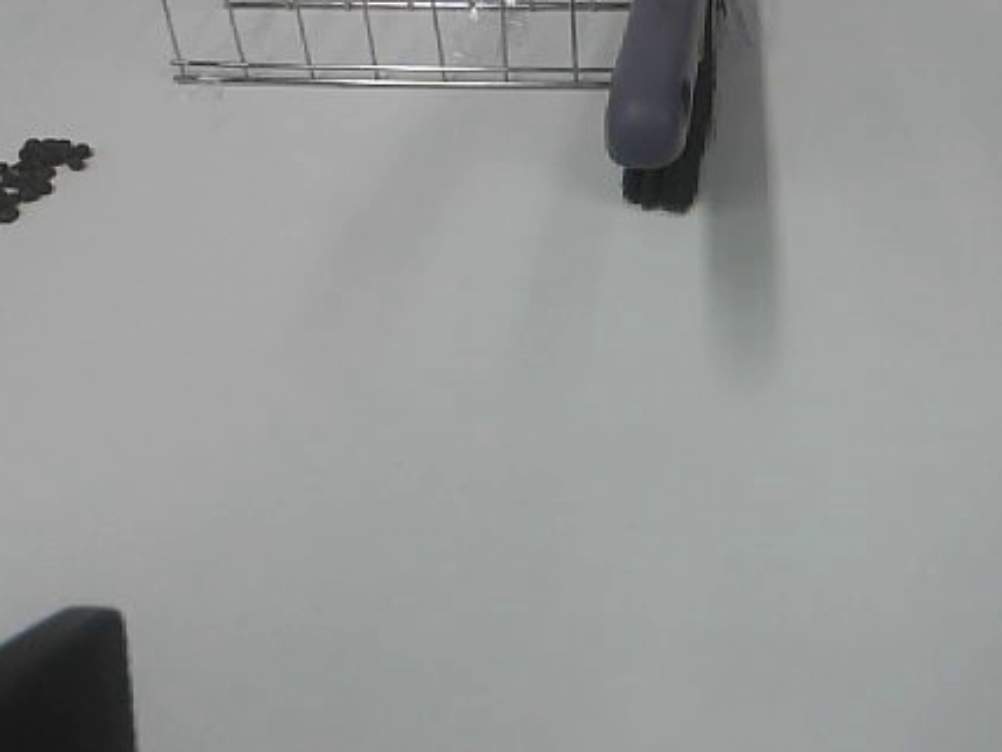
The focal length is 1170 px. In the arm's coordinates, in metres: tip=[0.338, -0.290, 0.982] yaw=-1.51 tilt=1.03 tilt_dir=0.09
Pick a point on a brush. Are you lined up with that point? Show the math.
Brush: at (666, 36)
Spot straight below the gripper: below the image
Offset right in the image ≈ 0.022 m
Offset up in the image ≈ 0.318 m
Image right, in the arm's axes = (cos(yaw), sin(yaw)) = (cos(-1.51), sin(-1.51)) = (0.061, -0.998)
Image up, in the arm's axes = (-sin(yaw), cos(yaw)) = (0.998, 0.061)
Move = offset right × image right + offset up × image up = 0.022 × (0.061, -0.998) + 0.318 × (0.998, 0.061) = (0.319, -0.003) m
Goal = tip + move = (0.338, -0.290) + (0.319, -0.003) = (0.657, -0.293) m
Length of the move = √(0.319² + (-0.003)²) = 0.319 m
Lined up (within 0.02 m)? 0.319 ≥ 0.02, so no
